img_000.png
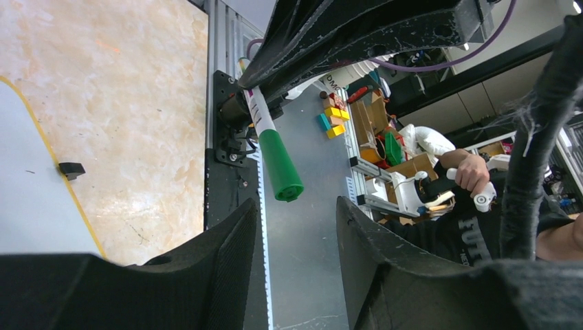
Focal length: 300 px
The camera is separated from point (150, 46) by 49.5 cm.
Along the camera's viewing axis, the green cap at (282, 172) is 12.3 cm out.
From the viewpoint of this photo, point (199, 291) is 7.1 cm away.
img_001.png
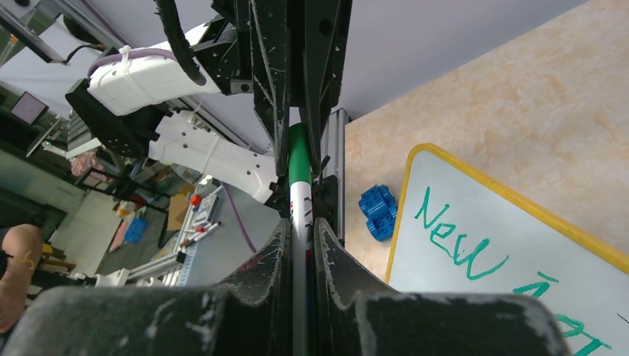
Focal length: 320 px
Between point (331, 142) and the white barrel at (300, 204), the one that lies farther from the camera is point (331, 142).
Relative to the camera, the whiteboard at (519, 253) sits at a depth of 19.9 cm.
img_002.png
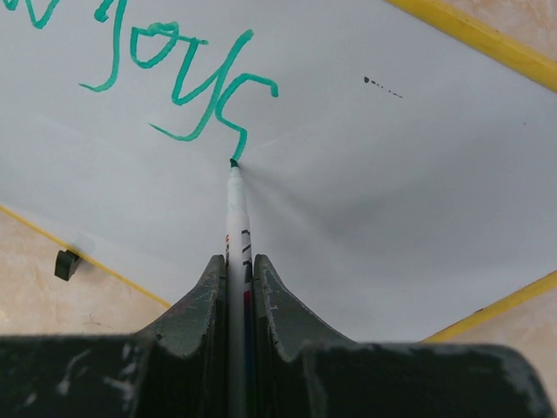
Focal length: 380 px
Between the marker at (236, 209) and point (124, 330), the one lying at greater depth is point (124, 330).
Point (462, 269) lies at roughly 17.2 cm from the camera.
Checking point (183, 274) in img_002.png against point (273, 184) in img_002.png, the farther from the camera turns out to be point (183, 274) in img_002.png.
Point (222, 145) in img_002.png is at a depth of 17.6 cm.
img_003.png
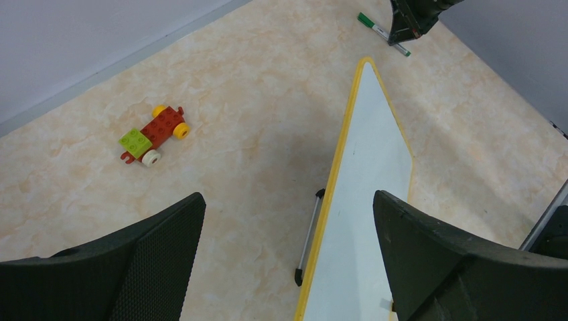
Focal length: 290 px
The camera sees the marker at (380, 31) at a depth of 62.0 cm.
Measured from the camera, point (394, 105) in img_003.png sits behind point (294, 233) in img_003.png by 10.8 cm.
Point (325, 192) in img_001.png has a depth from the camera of 65.5 cm.
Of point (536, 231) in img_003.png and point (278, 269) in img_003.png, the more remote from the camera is point (536, 231) in img_003.png.
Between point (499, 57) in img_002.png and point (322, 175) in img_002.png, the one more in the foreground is point (499, 57) in img_002.png.
